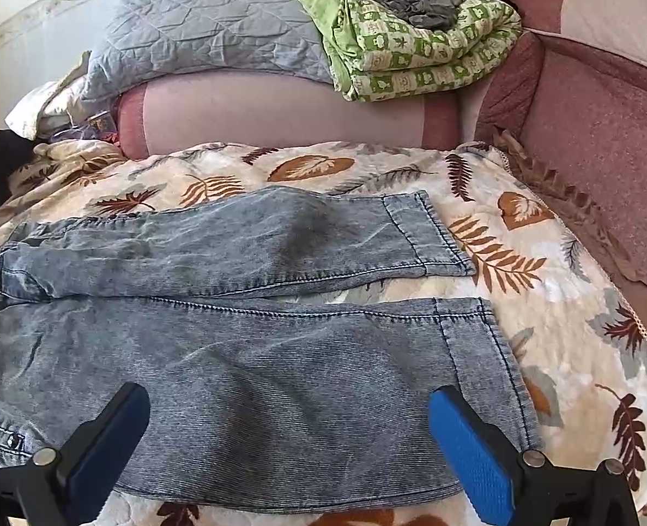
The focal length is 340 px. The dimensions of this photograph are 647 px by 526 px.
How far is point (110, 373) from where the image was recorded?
0.709 feet

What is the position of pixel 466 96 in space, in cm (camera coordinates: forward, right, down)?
(64.9, 33.4, -38.1)

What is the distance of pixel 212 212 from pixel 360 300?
218 mm

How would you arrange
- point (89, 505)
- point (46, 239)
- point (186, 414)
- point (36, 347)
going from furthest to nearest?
point (46, 239) > point (36, 347) > point (186, 414) > point (89, 505)

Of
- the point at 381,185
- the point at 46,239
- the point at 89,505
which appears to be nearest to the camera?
the point at 89,505

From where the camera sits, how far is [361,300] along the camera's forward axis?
1.000ft

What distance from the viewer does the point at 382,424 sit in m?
0.20

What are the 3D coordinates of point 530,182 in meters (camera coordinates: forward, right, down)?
(0.557, 0.411, -0.163)

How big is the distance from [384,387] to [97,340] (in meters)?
0.24

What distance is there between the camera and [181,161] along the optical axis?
0.57 meters

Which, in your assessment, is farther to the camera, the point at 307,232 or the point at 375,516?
the point at 307,232

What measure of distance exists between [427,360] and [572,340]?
0.18 m

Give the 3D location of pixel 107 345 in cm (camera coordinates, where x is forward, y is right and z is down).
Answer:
(23.8, -18.5, 6.9)

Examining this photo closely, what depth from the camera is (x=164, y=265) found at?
0.29 meters

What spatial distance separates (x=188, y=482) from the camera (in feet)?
0.49

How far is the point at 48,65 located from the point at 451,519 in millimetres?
1403

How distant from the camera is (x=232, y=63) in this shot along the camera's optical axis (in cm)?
58.9

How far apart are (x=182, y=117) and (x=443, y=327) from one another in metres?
0.65

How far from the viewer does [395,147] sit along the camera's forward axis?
0.68 metres

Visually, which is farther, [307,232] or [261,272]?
[307,232]

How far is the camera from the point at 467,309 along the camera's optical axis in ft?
0.93

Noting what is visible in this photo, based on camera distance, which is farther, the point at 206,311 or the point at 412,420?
the point at 206,311

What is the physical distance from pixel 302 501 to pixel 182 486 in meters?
0.07
